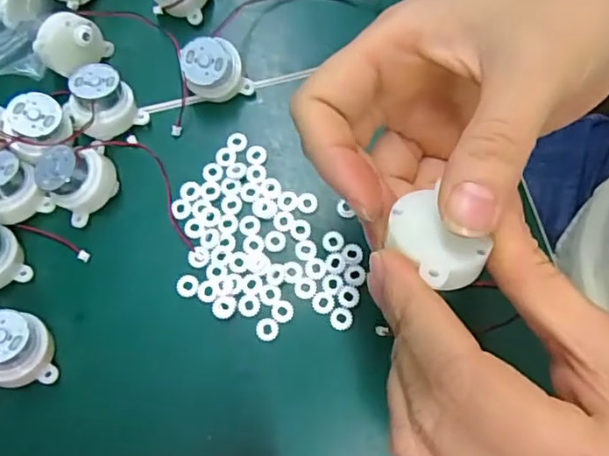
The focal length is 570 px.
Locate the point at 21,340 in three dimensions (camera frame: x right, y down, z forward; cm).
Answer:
(-12.4, 4.9, 25.3)

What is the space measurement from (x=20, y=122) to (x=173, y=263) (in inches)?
3.95

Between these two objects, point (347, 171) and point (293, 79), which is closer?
point (347, 171)

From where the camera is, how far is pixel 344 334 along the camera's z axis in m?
0.271

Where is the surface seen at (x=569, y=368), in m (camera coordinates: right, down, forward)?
(0.076, 0.040, 0.164)

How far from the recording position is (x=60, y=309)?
27.8 cm

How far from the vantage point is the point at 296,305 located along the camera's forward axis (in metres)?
0.276

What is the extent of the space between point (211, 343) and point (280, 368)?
0.115 ft

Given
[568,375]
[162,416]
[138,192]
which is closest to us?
[568,375]

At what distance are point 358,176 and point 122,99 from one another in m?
0.165

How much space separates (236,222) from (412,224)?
13.1cm

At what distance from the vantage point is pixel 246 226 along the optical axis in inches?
11.29

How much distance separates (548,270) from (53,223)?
0.233 meters

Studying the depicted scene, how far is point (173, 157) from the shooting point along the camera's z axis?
0.978 ft

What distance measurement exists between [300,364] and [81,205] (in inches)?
5.20

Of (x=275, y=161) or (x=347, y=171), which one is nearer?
(x=347, y=171)

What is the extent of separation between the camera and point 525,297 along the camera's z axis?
170mm

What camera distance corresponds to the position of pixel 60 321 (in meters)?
0.277

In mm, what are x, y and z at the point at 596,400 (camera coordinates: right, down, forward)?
(76, 45, 149)

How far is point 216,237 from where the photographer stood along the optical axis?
28.5 centimetres

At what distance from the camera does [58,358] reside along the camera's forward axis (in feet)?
0.894

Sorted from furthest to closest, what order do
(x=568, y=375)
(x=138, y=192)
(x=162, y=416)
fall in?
(x=138, y=192)
(x=162, y=416)
(x=568, y=375)
